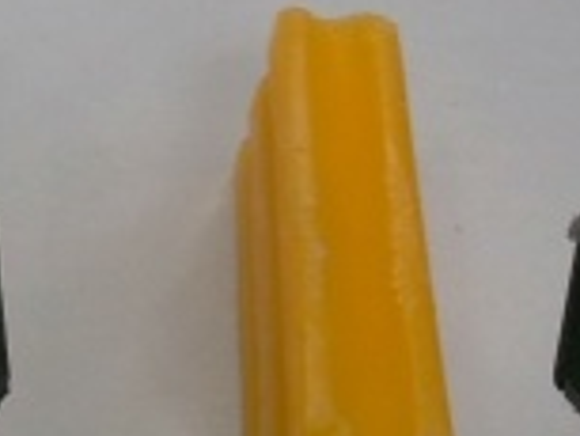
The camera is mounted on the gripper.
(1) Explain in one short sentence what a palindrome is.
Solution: A palindrome is a word or phrase that reads the same forwards and backwards.
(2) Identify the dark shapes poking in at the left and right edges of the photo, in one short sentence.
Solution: They look like the tips of the gripper's fingers.
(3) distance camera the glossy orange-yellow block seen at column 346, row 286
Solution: 6.3 in
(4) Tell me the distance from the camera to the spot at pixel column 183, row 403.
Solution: 8.3 in
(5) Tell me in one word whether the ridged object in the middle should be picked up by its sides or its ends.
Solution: Sides
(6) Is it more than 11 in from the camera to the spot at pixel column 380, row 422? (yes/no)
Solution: no
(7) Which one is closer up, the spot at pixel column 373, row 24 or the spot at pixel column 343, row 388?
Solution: the spot at pixel column 343, row 388
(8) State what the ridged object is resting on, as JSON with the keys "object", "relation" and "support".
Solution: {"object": "ridged object", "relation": "on", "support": "plain whitish surface"}
